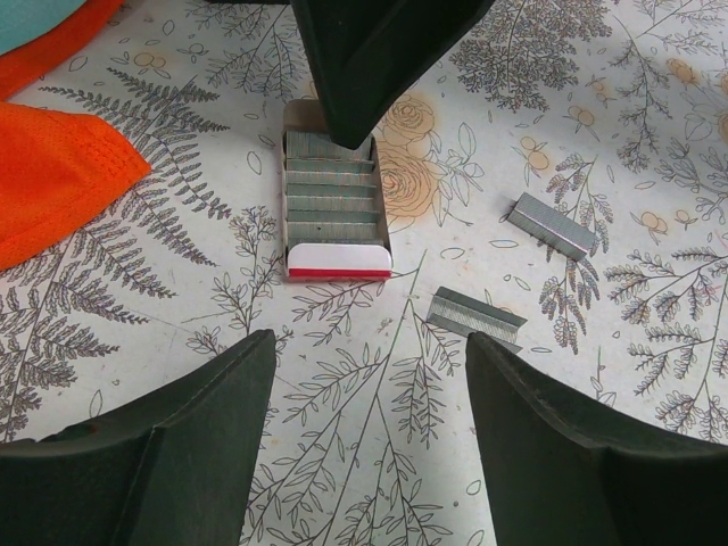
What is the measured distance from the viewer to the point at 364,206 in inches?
7.99

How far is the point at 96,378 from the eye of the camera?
0.16m

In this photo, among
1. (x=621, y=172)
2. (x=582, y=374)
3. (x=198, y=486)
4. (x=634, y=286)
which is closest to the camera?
(x=198, y=486)

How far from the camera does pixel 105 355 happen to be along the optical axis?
16.2 centimetres

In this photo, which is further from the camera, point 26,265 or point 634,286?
point 634,286

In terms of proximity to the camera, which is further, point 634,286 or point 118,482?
point 634,286

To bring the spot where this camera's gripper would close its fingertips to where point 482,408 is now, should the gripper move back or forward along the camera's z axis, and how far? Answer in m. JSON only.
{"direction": "back", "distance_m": 0.022}

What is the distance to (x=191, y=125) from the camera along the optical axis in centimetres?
21.1

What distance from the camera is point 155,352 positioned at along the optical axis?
0.540 feet

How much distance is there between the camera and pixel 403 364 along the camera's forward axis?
0.18 meters

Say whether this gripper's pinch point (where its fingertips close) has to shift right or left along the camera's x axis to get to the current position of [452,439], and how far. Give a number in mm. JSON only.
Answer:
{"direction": "right", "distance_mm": 28}

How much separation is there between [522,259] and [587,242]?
3.0 cm

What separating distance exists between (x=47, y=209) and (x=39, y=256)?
17mm

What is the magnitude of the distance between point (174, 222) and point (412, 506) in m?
0.13

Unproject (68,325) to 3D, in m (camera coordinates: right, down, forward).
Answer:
(-0.098, 0.018, 0.164)

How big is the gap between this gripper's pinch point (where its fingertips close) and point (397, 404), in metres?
0.03

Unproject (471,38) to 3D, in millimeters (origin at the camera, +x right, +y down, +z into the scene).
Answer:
(60, -131, 272)

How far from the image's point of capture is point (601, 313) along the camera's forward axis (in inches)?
7.86

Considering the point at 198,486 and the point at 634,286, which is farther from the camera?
the point at 634,286

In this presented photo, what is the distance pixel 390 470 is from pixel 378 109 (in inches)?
5.05

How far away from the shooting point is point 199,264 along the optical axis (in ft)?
0.60

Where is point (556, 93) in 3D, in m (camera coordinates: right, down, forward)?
(0.105, -0.097, 0.262)

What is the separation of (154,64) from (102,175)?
73mm

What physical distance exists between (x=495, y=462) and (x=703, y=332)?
5.78 inches

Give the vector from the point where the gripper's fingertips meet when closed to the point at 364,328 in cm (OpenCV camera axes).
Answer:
(-0.2, 0.0, 3.1)

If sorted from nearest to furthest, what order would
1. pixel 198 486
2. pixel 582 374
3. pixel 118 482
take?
pixel 118 482
pixel 198 486
pixel 582 374

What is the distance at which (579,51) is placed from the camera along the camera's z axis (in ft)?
0.93
